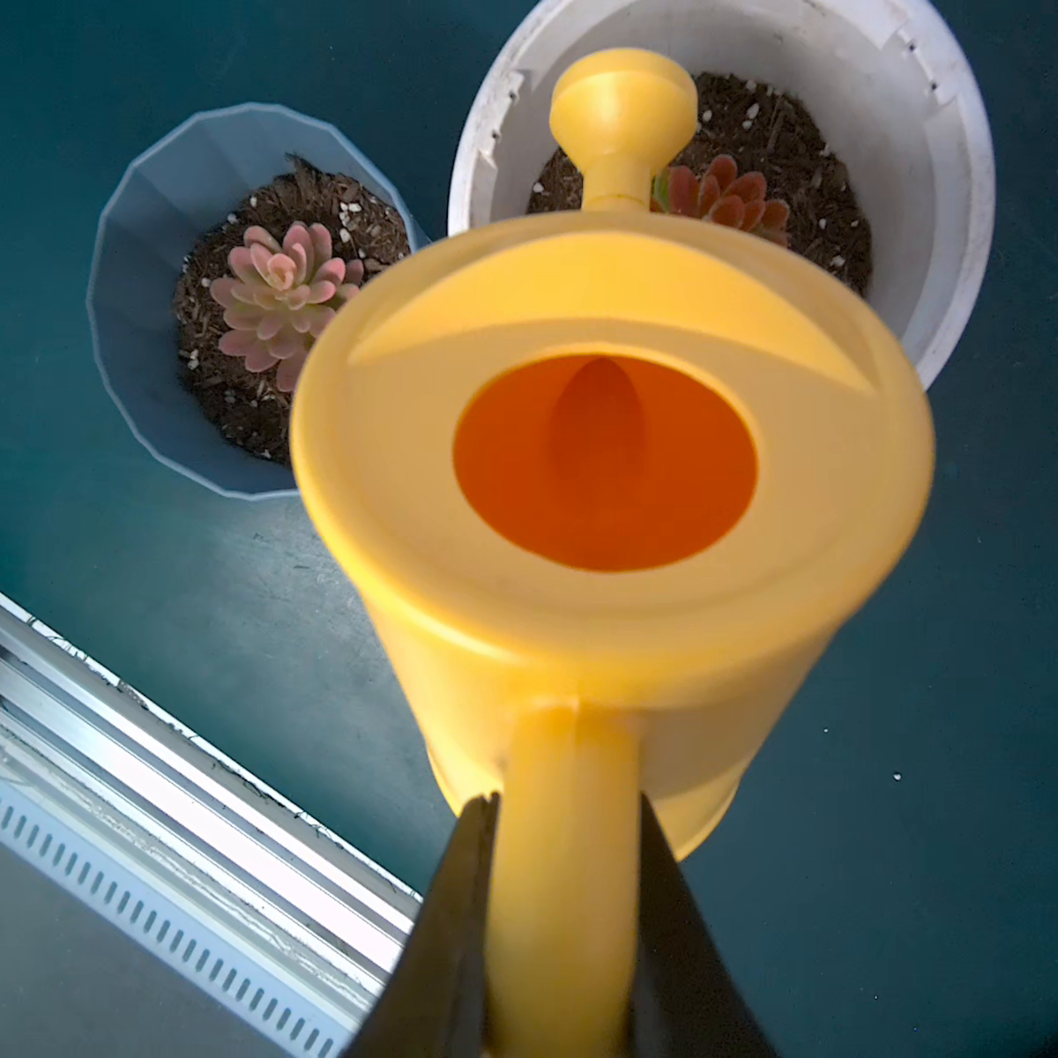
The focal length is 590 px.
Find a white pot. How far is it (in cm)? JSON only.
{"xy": [870, 60], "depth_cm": 19.9}
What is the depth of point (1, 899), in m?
0.423
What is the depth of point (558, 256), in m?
0.096
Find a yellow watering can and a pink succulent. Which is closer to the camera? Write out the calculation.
Yellow watering can: pixel (599, 663), depth ≈ 6.1 cm
Pink succulent: pixel (288, 288), depth ≈ 24.5 cm
Depths: 6.1 < 24.5
Closer to the camera: yellow watering can
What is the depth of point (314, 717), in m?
0.382
